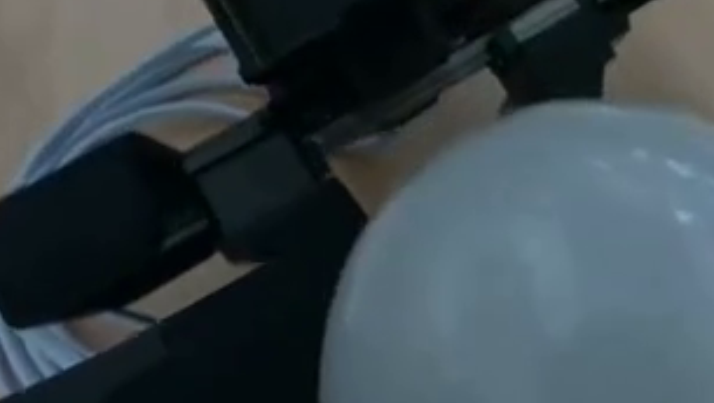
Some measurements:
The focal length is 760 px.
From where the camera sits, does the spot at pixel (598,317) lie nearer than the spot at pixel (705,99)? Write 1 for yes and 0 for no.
1

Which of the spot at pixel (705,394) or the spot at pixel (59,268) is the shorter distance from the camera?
the spot at pixel (705,394)

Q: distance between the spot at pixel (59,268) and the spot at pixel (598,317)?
around 12.2 cm

